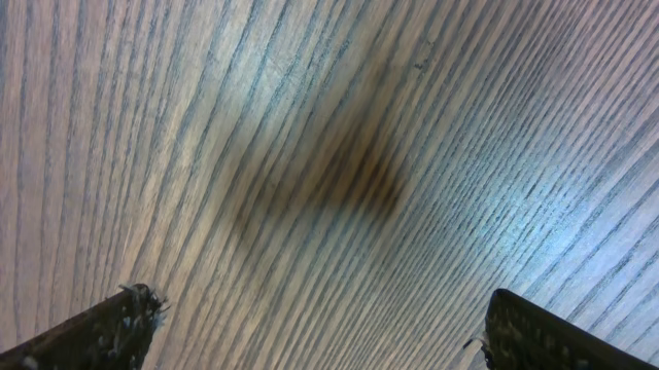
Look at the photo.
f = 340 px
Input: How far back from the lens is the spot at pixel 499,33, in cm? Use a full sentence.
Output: Measured from the camera, the spot at pixel 499,33 is 10.9 cm away.
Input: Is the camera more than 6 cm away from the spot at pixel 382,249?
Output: Yes
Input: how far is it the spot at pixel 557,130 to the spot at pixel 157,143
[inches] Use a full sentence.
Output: The spot at pixel 557,130 and the spot at pixel 157,143 sit about 5.9 in from each other.
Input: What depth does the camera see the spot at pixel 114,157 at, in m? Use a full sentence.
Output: Relative to the camera, the spot at pixel 114,157 sits at a depth of 0.138 m.
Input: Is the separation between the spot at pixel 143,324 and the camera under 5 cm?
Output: No
